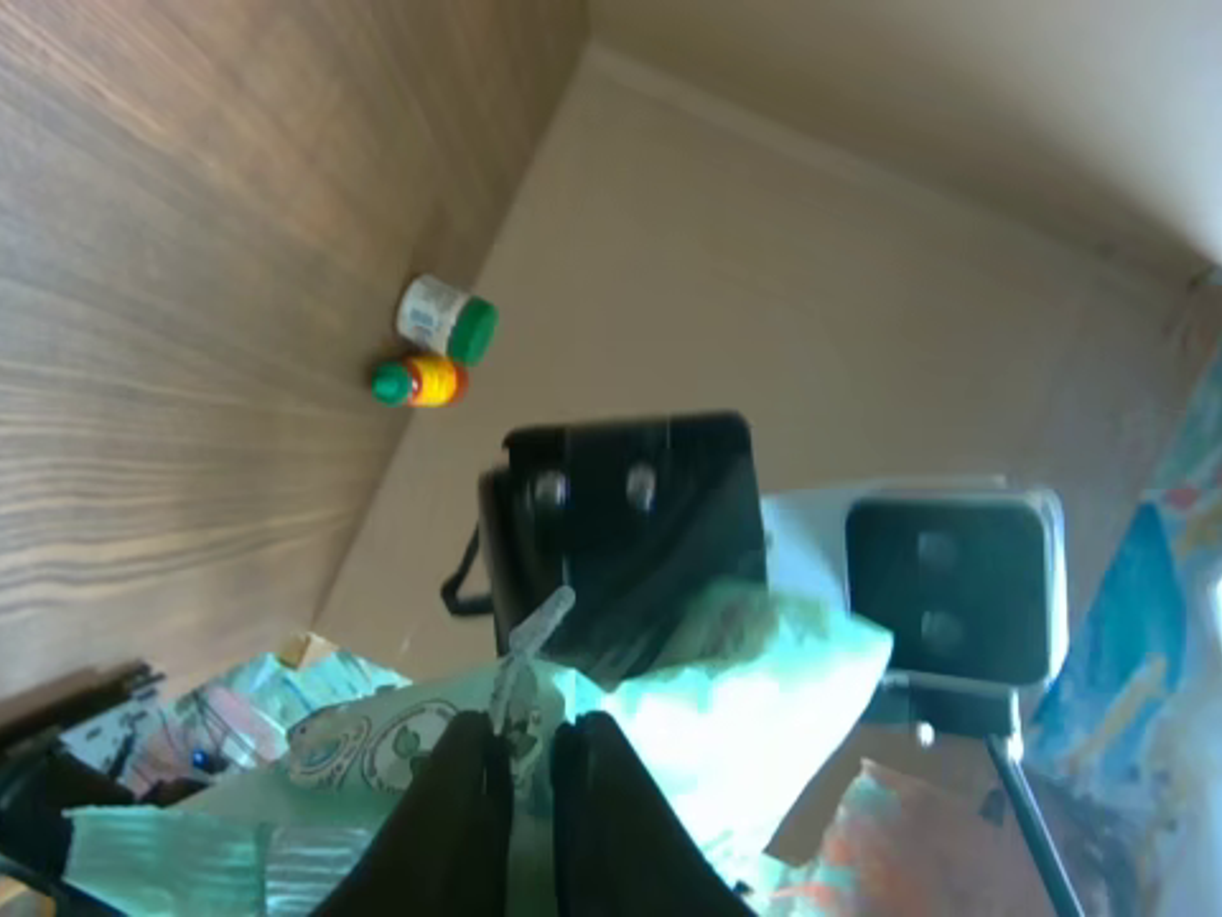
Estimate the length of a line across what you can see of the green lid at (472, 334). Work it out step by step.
Actual span: about 6.3 cm
Endpoints: (459, 361), (488, 302)
Span in pixels = sqrt((488 - 459)^2 + (361 - 302)^2) = 66 px
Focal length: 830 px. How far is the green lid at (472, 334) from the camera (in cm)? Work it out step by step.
Depth = focal length * actual span / span in pixels = 830 * 6.3 / 66 = 79.2 cm
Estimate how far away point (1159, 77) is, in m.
0.634
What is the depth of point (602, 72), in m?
0.945
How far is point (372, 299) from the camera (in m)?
0.718
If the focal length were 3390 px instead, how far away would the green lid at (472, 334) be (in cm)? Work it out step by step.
Depth = focal length * actual span / span in pixels = 3390 * 6.3 / 66 = 323.6 cm
